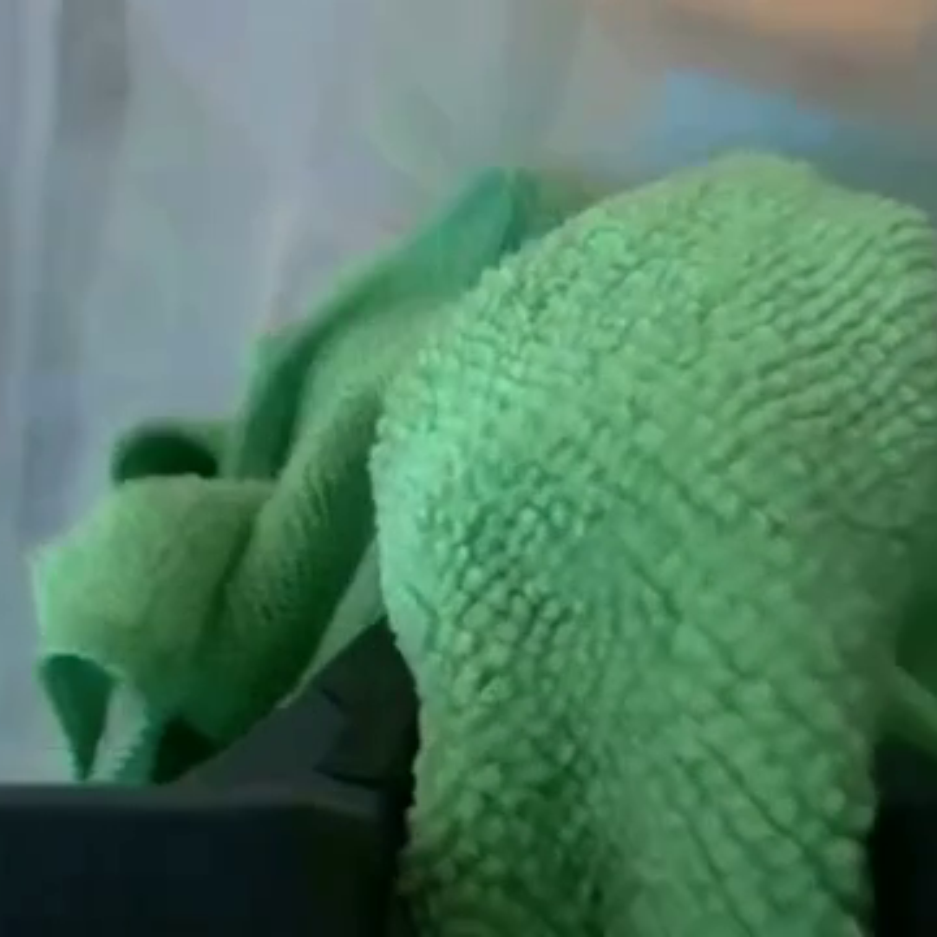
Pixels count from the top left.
lateral/vertical alignment correction for the lime green towel @ (670, 521)
Give it in centimetres. Answer: To point right at the lime green towel @ (670, 521), I need to shift 0.6 cm right and 2.9 cm up.
How far is it from the fingertips to the cloth itself @ (485, 779) (centimetres)? Answer: The distance separating the cloth itself @ (485, 779) from the fingertips is 4.5 cm.
